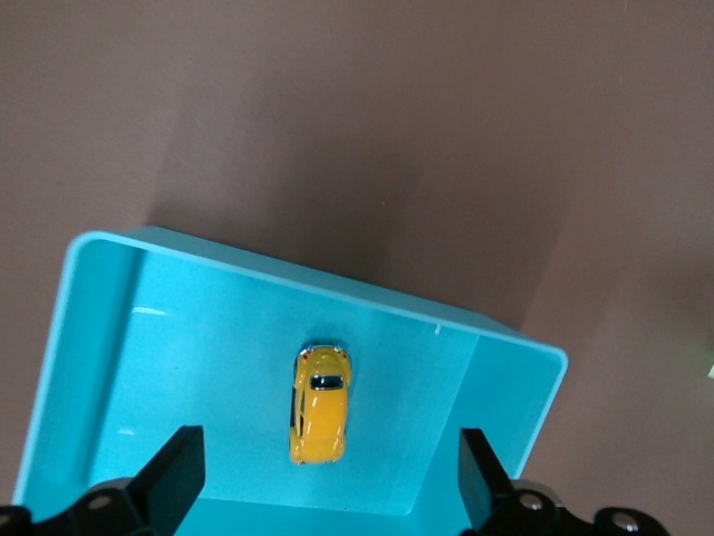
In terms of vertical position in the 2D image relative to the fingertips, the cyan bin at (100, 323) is further up.
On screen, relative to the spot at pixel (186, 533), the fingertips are higher.
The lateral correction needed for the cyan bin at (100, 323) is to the left.
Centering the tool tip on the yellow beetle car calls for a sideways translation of 21 mm to the left.
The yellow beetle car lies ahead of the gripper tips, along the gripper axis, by 169 mm.
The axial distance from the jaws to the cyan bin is 122 mm.
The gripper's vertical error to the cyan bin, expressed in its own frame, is 18 mm up.
